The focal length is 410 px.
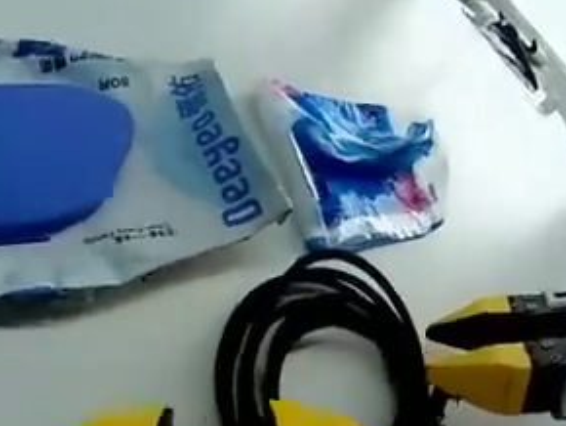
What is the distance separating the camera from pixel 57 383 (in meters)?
0.109

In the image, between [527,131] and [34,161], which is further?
[527,131]

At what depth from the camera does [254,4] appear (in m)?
0.320

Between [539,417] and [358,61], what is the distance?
1.139 feet

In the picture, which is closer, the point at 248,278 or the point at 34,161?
the point at 34,161

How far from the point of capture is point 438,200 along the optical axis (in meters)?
0.292

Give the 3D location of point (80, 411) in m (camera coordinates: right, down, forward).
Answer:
(-0.063, 0.064, 0.109)

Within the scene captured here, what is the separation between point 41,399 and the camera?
0.341 feet

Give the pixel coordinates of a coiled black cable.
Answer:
[321,346]

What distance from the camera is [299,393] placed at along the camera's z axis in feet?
0.516

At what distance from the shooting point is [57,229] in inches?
5.07

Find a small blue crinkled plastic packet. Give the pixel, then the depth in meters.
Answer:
(360, 165), 0.234 meters

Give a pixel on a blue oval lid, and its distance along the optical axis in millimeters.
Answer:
(2, 165), 124 millimeters

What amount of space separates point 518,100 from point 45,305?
0.991 metres

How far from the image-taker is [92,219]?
14.0 cm

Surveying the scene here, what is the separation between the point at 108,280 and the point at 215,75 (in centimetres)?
11.7

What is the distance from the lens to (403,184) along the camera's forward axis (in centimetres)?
27.7

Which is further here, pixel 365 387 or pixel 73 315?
pixel 365 387

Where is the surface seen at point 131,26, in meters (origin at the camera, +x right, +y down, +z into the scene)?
(-0.088, -0.115, 0.220)

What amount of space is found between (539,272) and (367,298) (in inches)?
11.73
